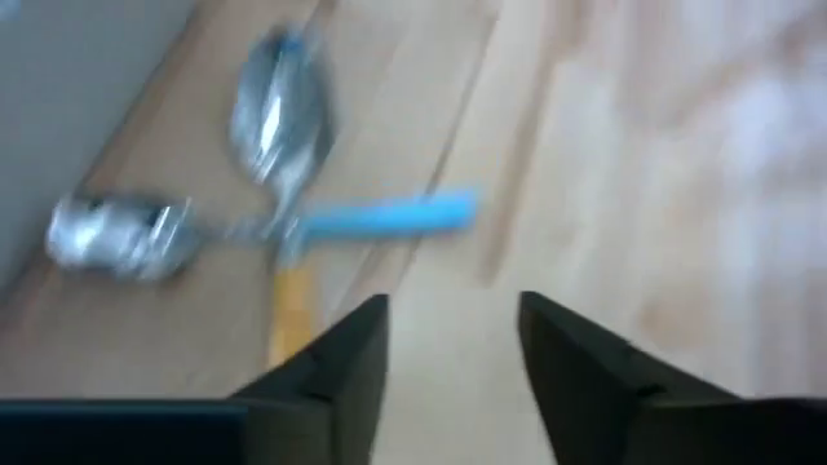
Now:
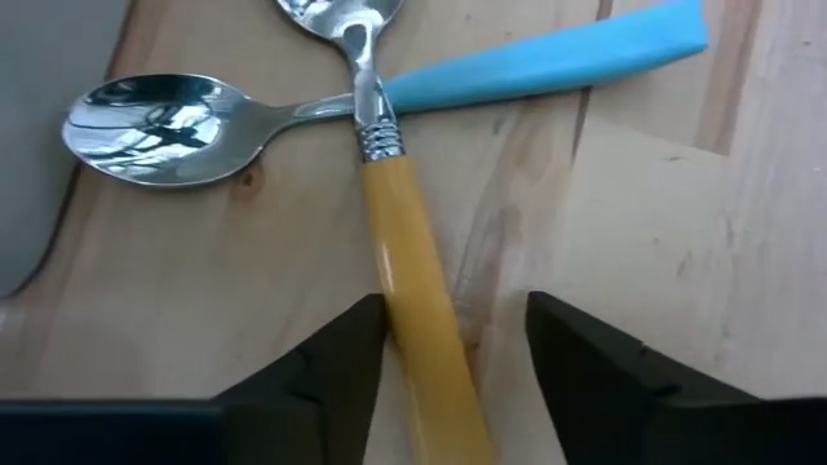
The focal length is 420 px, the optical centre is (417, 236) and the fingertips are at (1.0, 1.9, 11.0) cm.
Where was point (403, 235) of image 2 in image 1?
[293, 329]
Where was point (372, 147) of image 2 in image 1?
[283, 259]
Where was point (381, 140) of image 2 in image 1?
[290, 254]
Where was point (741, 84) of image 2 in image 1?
[505, 245]
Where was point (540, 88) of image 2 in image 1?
[390, 231]
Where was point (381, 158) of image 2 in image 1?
[287, 269]
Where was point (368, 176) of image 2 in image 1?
[276, 281]
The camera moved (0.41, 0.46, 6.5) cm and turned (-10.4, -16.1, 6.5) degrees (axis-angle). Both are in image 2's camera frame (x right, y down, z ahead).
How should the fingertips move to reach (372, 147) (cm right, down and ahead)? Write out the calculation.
In image 1: (283, 259)
Lens distortion: small
Corrected for the turn = (283, 259) rotated by (10.4, 16.1, -6.5) degrees = (404, 191)
Parallax in y = 191 - 147 = 44 px
Pixels from centre = 191 - 236 = -45 px
Depth = (focal length * move down - pixels from centre * move ahead) / parallax = (420 * 0.46 - (-45) * 6.5) / 44 = (193.2 - (-292.5)) / 44 = 485.7 / 44 = 11.0 cm
Right of the camera = (x - centre x) * depth / focal length = (372 - 417) * 11.0 / 420 = -1.2 cm
Down from the camera = (y - centre y) * depth / focal length = (147 - 236) * 11.0 / 420 = -2.3 cm
From the fingertips = (right, down, depth) - fingertips = (-1.2, -2.3, 11.0) - (1.0, 1.9, 11.0) = (-2.2, -4.2, 0.0) cm
Between the fingers? no
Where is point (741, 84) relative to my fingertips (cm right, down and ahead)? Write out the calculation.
In image 1: (505, 245)
Lens distortion: small
Corrected for the turn = (505, 245) rotated by (10.4, 16.1, -6.5) degrees = (638, 146)
Parallax in x = 638 - 741 = -103 px
Pixels from centre = 638 - 417 = 221 px
Depth = (focal length * move right - pixels from centre * move ahead) / parallax = (420 * 0.41 - 221 * 6.5) / (-103) = (172.2 - 1436.5) / (-103) = -1264.3 / (-103) = 12.3 cm
Right of the camera = (x - centre x) * depth / focal length = (741 - 417) * 12.3 / 420 = 9.5 cm
Down from the camera = (y - centre y) * depth / focal length = (84 - 236) * 12.3 / 420 = -4.5 cm
From the fingertips = (right, down, depth) - fingertips = (9.5, -4.5, 12.3) - (1.0, 1.9, 11.0) = (8.5, -6.4, 1.3) cm
Between the fingers? no
